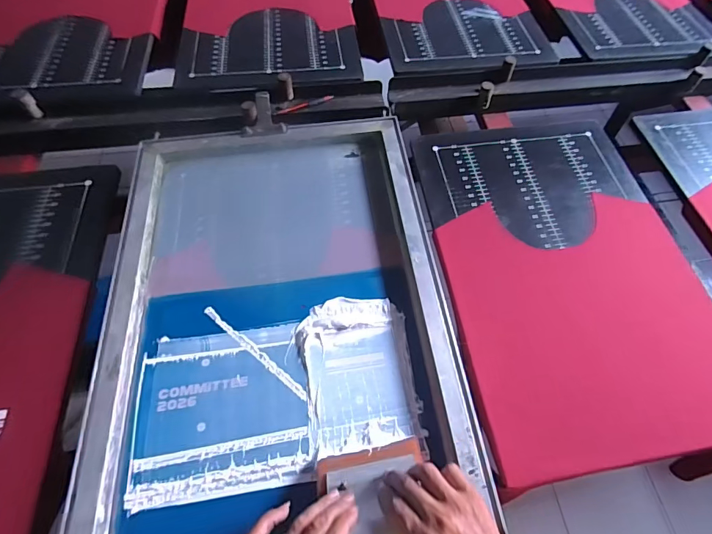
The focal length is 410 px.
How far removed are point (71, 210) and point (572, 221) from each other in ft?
2.723

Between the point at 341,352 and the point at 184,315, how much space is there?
0.232m

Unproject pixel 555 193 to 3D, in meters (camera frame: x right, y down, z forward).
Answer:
(0.358, -0.133, 0.707)

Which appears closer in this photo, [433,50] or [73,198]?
[73,198]

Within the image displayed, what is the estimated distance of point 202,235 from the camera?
691 mm

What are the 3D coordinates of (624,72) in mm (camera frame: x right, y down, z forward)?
(598, -432, 842)

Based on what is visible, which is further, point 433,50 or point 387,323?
point 433,50

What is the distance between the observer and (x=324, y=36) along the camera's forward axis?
93.0cm

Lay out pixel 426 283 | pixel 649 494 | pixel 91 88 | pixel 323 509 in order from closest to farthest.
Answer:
pixel 323 509, pixel 426 283, pixel 91 88, pixel 649 494

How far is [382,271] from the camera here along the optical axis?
64.2cm

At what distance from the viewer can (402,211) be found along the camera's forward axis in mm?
661

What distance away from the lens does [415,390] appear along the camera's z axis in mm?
556

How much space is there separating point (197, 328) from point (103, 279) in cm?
17.3

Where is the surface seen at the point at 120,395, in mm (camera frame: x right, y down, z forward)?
(-290, 157, 558)

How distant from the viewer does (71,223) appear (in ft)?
2.285

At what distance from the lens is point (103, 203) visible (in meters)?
0.714

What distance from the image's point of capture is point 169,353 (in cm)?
60.0

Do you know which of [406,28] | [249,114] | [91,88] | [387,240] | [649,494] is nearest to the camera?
[387,240]

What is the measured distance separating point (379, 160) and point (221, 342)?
15.52 inches

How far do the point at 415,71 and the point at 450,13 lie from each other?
24.6 centimetres

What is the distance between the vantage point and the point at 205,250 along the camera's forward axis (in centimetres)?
68.0

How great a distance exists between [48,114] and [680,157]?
1194 mm

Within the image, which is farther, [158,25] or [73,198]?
[158,25]
